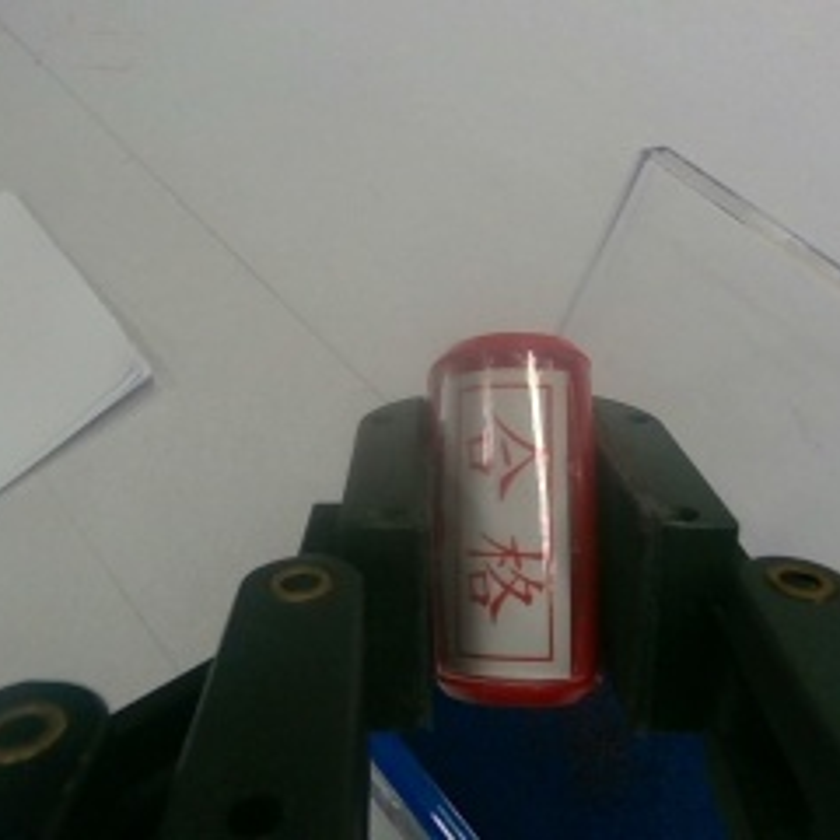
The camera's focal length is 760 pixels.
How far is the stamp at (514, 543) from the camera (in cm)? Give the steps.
Physical size ≈ 4.3 cm
Endpoints: (510, 333), (518, 704)
Apparent size = sqrt((518 - 510)^2 + (704 - 333)^2) = 371 px
Depth = focal length * physical size / apparent size = 760 * 4.3 / 371 = 8.8 cm
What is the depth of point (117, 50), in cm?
32.1
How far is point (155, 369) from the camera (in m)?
0.24
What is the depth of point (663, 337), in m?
0.24
